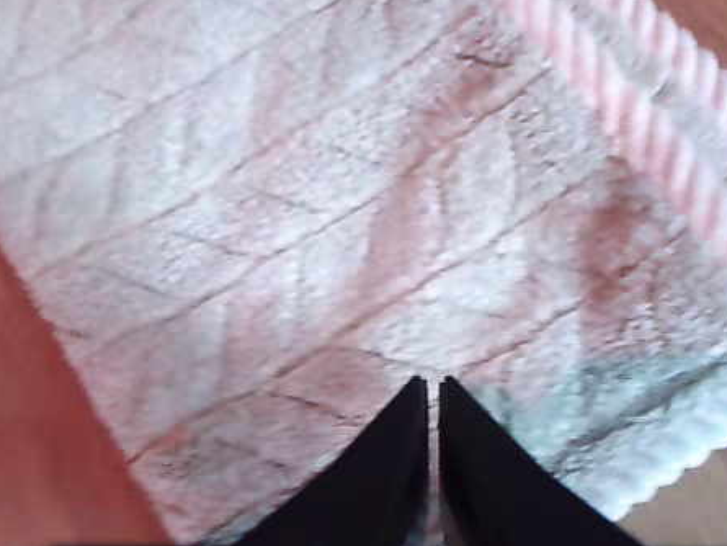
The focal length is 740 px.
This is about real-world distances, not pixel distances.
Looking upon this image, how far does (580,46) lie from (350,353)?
0.078 meters

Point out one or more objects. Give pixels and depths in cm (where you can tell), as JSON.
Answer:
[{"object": "twisted hem cord", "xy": [608, 87]}, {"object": "towel", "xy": [247, 143], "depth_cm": 15.9}]

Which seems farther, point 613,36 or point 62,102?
point 62,102

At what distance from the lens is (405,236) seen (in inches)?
5.89

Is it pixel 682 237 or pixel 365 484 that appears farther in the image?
pixel 682 237

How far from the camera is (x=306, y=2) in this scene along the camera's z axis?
0.160m

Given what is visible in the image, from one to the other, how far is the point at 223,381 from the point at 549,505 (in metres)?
0.086

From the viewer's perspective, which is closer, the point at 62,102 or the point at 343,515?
the point at 343,515

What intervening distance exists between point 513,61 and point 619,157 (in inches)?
1.16

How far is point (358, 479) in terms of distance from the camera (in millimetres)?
94

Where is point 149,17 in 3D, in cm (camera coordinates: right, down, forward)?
(-4.7, -5.7, 16.6)

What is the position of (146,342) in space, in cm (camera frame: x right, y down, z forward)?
(-4.5, 1.4, 15.8)

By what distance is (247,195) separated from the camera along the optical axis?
15.7cm

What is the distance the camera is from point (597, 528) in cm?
8.1

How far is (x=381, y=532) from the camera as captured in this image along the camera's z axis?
0.083 m

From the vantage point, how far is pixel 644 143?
0.476 ft

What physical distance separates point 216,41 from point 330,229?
1.95 inches

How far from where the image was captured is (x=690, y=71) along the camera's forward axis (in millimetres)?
145
